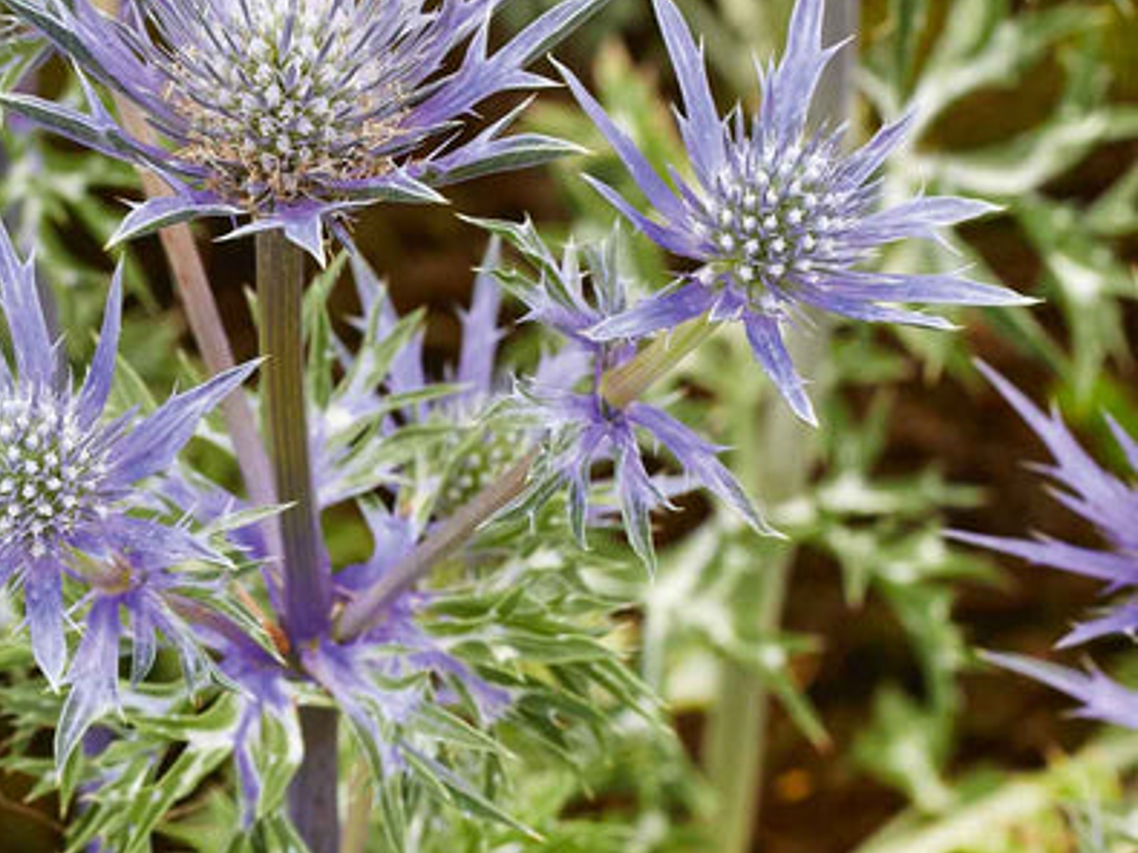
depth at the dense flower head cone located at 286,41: 11.9 in.
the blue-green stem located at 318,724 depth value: 13.9 in.
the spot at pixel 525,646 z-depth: 13.2 in.
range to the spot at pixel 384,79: 12.0 in.
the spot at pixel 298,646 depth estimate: 13.3 in.
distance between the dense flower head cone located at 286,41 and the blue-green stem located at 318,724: 3.6 in.
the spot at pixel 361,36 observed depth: 12.0 in.
